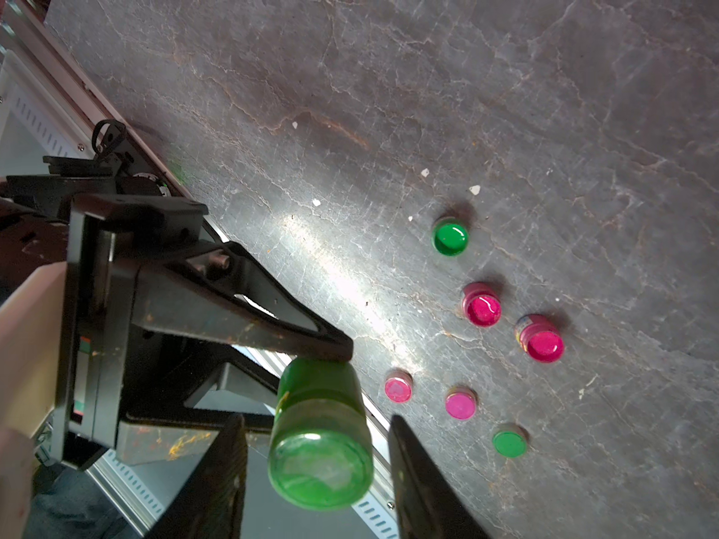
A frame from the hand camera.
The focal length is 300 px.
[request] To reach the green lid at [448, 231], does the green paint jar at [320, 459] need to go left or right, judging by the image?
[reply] right
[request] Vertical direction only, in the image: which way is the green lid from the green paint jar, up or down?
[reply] up
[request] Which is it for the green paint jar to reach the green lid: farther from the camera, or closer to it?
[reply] farther
